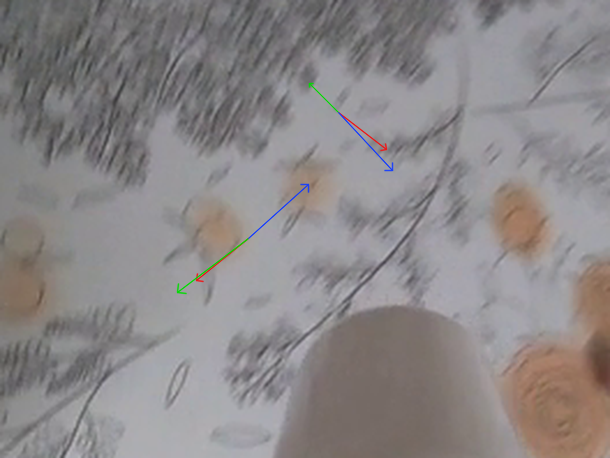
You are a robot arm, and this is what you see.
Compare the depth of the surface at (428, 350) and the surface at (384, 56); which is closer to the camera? The surface at (428, 350).
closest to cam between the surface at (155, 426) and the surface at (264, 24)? The surface at (155, 426).
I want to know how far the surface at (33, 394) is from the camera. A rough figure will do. 19 cm.
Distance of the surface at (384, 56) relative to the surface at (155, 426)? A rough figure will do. 13 cm.
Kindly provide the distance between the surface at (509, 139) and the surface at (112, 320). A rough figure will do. 13 cm.
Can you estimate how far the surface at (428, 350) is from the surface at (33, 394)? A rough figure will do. 13 cm.
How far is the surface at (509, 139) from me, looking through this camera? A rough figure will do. 27 cm.
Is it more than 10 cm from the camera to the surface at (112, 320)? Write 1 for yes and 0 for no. 1
